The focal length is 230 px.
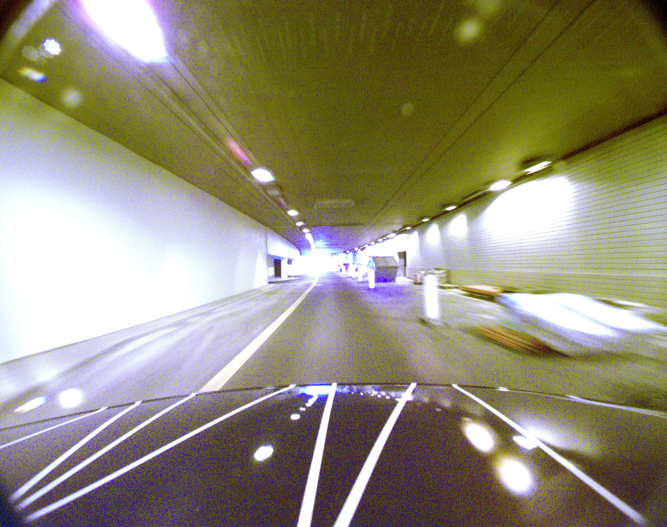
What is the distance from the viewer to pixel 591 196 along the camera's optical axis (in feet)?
20.2

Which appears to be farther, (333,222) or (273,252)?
(273,252)

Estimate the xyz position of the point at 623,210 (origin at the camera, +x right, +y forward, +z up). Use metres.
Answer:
(6.72, 5.45, 1.30)

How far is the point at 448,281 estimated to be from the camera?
13.5 meters

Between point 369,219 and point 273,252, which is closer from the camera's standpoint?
point 369,219

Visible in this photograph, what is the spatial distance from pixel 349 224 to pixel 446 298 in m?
8.49

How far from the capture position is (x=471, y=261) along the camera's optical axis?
1166cm

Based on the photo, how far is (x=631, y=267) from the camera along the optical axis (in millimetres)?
5347

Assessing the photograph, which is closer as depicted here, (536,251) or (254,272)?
(536,251)

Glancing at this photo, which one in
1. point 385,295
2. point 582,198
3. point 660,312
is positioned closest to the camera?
point 660,312

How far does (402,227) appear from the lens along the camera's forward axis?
19.4 m

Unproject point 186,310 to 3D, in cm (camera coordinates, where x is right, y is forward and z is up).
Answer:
(-497, 783, -150)

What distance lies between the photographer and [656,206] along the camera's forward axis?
16.1ft

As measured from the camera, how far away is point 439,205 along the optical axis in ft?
38.4

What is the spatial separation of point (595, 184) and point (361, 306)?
24.2ft

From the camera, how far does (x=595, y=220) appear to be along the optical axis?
608cm

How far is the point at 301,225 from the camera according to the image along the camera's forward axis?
609 inches

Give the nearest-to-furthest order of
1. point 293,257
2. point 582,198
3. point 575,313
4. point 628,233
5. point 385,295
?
point 575,313 < point 628,233 < point 582,198 < point 385,295 < point 293,257

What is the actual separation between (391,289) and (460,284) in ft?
12.3

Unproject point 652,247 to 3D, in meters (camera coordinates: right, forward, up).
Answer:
(6.75, 4.98, 0.40)

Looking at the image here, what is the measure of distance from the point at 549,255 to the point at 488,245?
116 inches

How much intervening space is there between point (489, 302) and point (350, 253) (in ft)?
156

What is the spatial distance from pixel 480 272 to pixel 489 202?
312 centimetres
